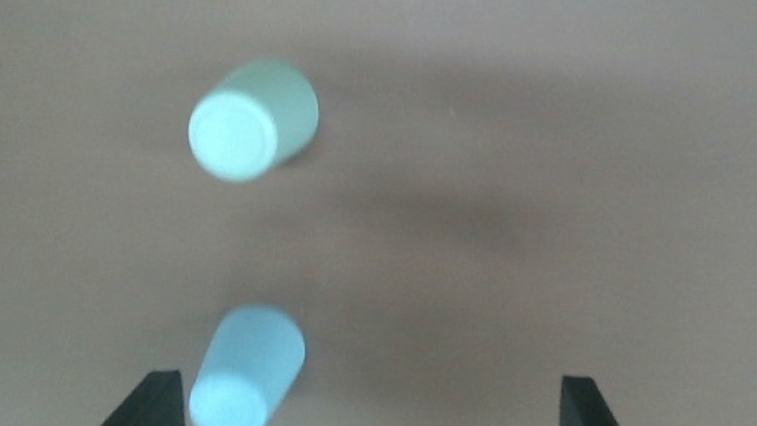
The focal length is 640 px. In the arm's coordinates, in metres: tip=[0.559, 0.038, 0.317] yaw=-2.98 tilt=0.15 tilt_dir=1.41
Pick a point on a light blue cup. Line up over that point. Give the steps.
Light blue cup: pixel (259, 116)
Spot straight below the gripper: (420, 129)
Gap right in the picture ≈ -0.094 m
Gap up in the picture ≈ 0.026 m
Picture right, in the arm's axes = (cos(yaw), sin(yaw)) = (cos(-2.98), sin(-2.98)) = (-0.987, -0.161)
Picture up, in the arm's axes = (-sin(yaw), cos(yaw)) = (0.161, -0.987)
Move = gap right · picture right + gap up · picture up = -0.094 · (-0.987, -0.161) + 0.026 · (0.161, -0.987) = (0.097, -0.011) m
Goal = tip + move = (0.559, 0.038) + (0.097, -0.011) = (0.656, 0.027) m
Distance to move = √(0.097² + (-0.011)²) = 0.098 m
Lined up already (within 0.02 m)? 0.098 ≥ 0.02, so no
